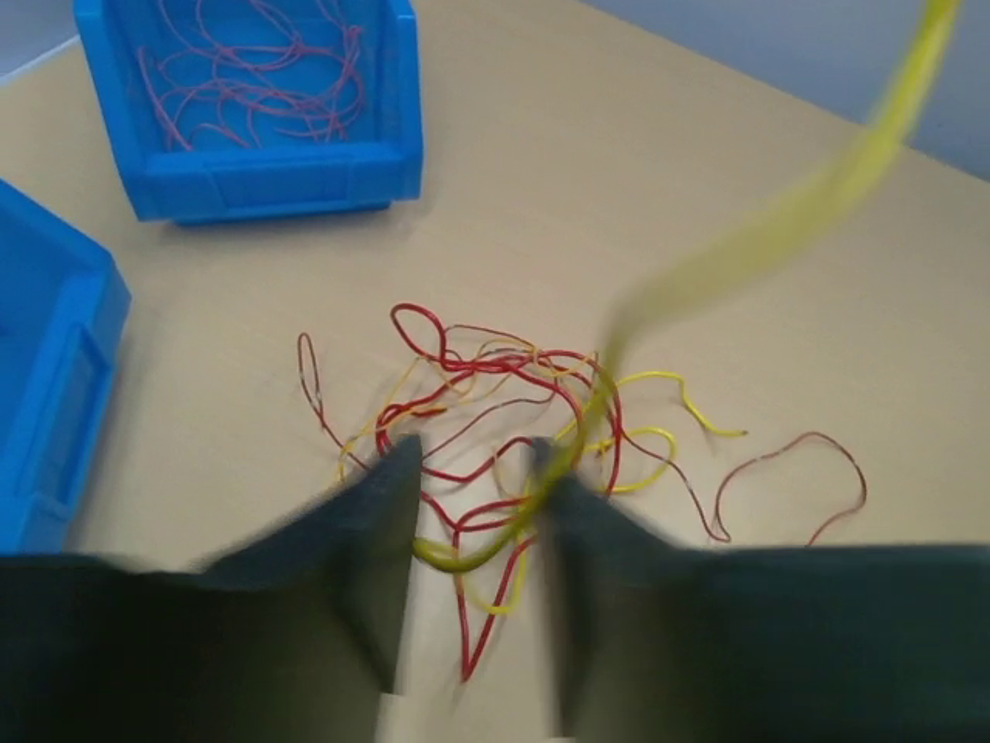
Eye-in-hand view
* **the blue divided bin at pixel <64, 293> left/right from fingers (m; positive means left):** +0.18
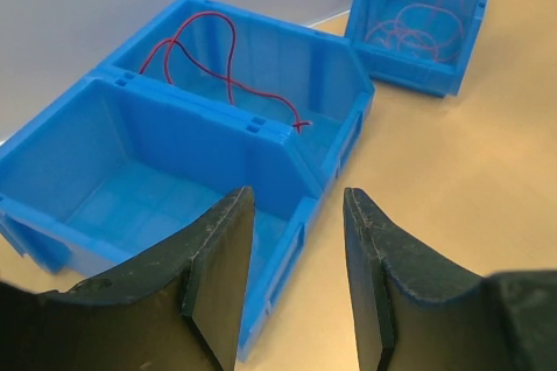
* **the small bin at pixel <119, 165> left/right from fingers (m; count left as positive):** +0.20
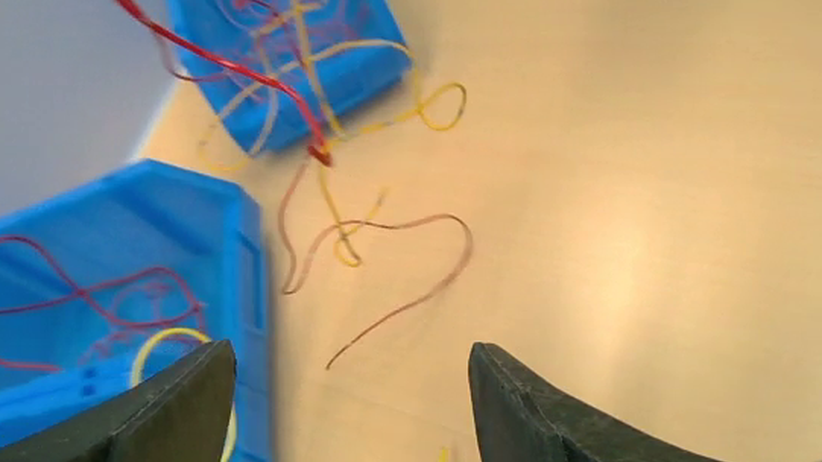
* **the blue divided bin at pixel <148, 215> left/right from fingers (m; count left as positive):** +0.16
